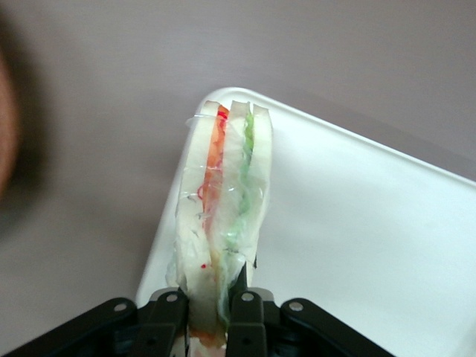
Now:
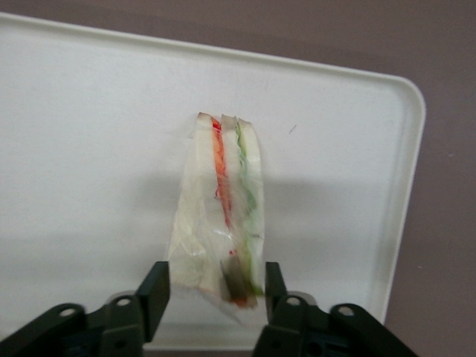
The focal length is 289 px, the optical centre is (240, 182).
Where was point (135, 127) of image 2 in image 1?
[309, 192]
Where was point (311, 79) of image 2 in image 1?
[462, 190]
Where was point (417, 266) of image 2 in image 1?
out of view
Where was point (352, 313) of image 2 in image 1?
on the gripper
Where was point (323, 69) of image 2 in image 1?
out of view
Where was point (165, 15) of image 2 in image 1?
[364, 113]
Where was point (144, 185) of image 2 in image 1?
[299, 237]
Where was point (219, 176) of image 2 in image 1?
moved
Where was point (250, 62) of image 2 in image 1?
[417, 164]
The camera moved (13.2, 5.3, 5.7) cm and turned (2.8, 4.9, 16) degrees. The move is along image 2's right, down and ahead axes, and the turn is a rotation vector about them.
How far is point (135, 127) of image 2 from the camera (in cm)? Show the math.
Match in image 1: (309, 192)
Lens distortion: small
Corrected for the turn = (309, 192) rotated by (-2.8, -4.9, -16) degrees = (286, 190)
Shift in x = 286 - 135 = 151 px
Pixels from centre = 286 - 240 = 46 px
Depth = (focal length × move right - pixels from centre × move ahead) / shift = (289 × 13.2 - 46 × 5.7) / 151 = (3814.8 - 262.2) / 151 = 3552.6 / 151 = 23.5 cm
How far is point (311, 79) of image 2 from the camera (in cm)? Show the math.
Match in image 1: (462, 190)
Lens distortion: small
Corrected for the turn = (462, 190) rotated by (-2.8, -4.9, -16) degrees = (421, 149)
Shift in x = 421 - 311 = 110 px
Pixels from centre = 421 - 240 = 181 px
Depth = (focal length × move right - pixels from centre × move ahead) / shift = (289 × 13.2 - 181 × 5.7) / 110 = (3814.8 - 1031.7) / 110 = 2783.1 / 110 = 25.3 cm
